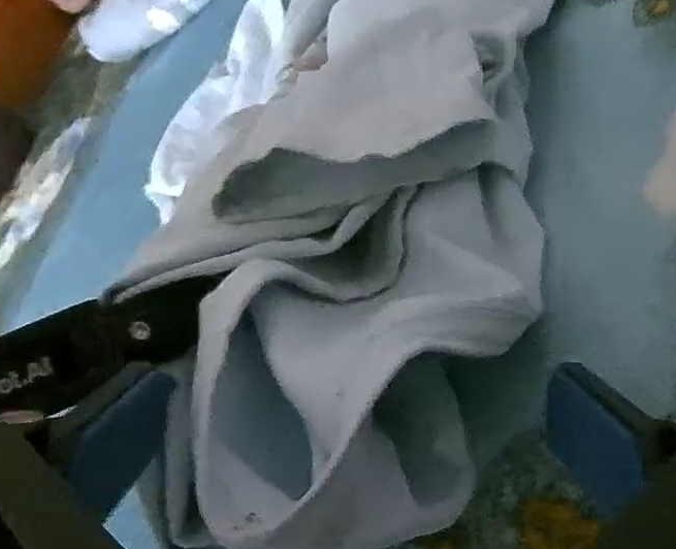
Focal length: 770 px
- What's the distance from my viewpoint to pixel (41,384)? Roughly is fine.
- 6 inches.
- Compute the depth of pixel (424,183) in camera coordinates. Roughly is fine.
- 8 inches.
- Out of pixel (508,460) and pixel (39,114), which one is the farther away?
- Pixel (39,114).
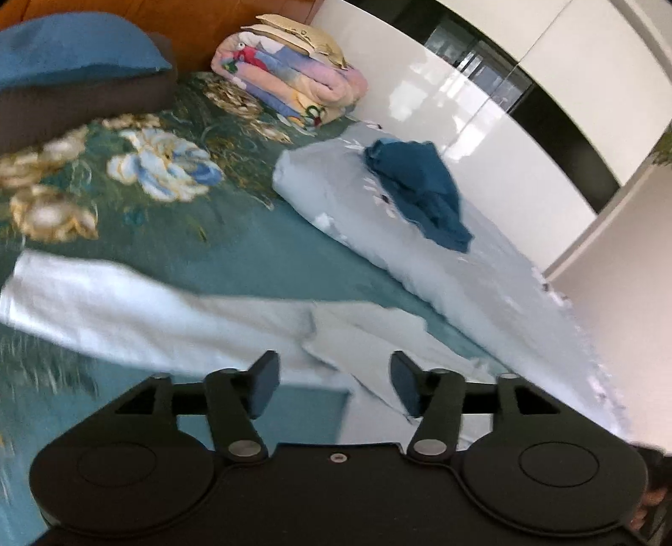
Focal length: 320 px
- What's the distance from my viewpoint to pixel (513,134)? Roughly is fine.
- 56 inches.
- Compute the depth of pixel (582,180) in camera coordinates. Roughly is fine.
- 55 inches.
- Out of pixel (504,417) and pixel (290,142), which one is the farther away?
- Pixel (290,142).
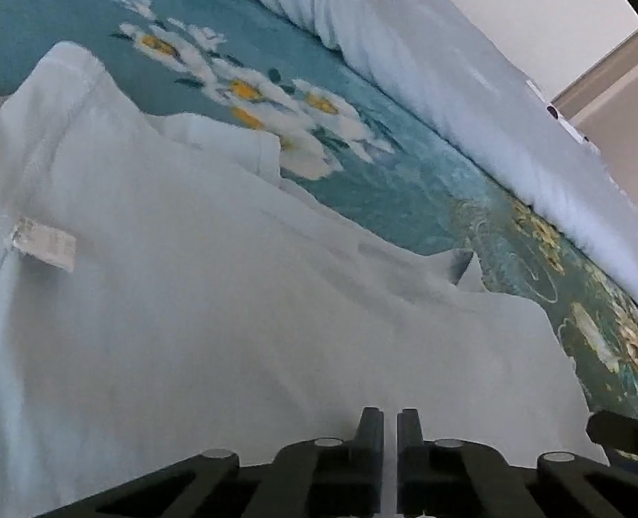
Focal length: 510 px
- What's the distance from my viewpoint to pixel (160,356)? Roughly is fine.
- 6 inches.
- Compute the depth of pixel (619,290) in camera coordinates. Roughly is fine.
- 25 inches.
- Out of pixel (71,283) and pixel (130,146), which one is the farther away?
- Pixel (130,146).
